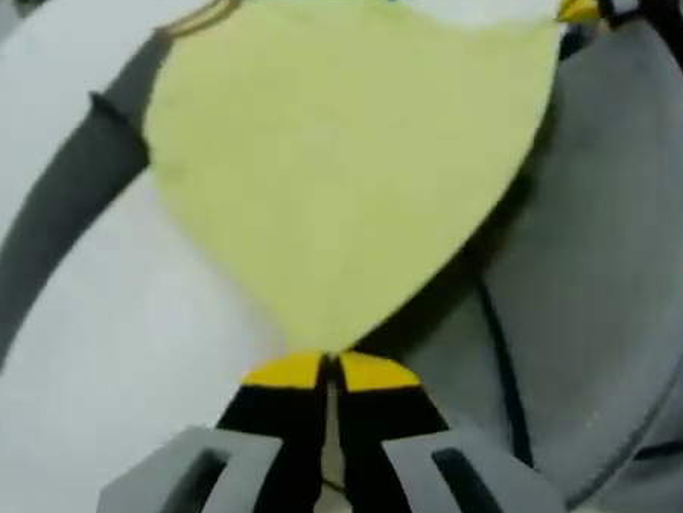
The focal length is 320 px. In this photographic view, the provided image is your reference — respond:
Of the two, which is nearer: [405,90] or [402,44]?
[405,90]

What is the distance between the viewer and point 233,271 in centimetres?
21.2

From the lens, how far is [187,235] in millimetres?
219

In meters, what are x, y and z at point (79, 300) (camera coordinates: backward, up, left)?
(-0.197, -0.043, 0.208)

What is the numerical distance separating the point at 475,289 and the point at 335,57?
248 mm

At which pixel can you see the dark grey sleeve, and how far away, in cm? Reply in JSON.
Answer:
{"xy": [57, 226], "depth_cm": 21.3}

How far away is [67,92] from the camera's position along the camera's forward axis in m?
0.268

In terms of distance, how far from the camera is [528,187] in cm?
24.1

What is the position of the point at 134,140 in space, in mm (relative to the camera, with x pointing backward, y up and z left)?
(-243, 102, 193)

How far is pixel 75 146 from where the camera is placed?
0.240m

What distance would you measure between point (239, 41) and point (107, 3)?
414mm

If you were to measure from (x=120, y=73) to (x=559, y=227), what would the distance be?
48.8 centimetres

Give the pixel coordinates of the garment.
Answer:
(346, 149)

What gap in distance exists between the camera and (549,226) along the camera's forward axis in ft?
0.756

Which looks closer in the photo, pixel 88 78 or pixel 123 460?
pixel 123 460

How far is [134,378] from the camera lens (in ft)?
0.605

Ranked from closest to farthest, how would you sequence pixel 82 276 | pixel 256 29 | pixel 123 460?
pixel 123 460
pixel 82 276
pixel 256 29

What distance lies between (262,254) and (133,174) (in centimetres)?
14.6

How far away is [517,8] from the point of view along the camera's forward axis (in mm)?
349
